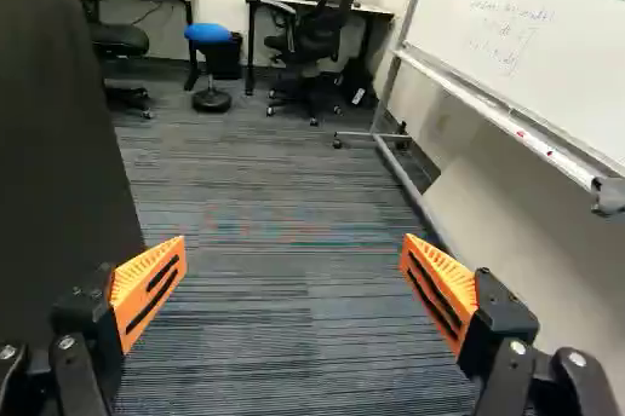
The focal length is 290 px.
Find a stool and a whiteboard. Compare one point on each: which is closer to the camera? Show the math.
Stool: at (212, 39), depth ≈ 190.9 cm
Whiteboard: at (540, 3), depth ≈ 83.9 cm
Comparison: 83.9 < 190.9
Answer: whiteboard
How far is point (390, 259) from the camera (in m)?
1.268
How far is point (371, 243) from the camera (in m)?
1.327
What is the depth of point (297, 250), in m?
1.260
